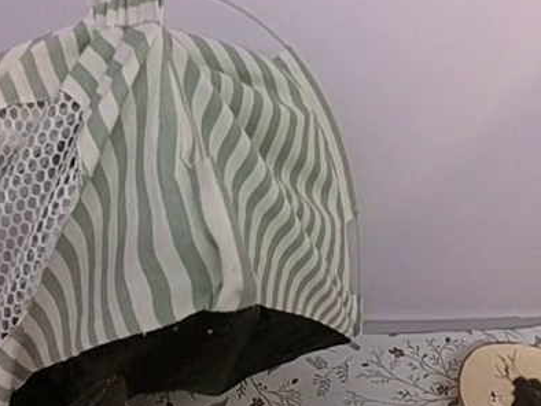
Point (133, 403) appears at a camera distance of 424 millimeters.
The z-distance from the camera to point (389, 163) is 506 millimeters.
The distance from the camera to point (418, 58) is 455 millimeters.
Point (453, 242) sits 558 millimeters from the camera.
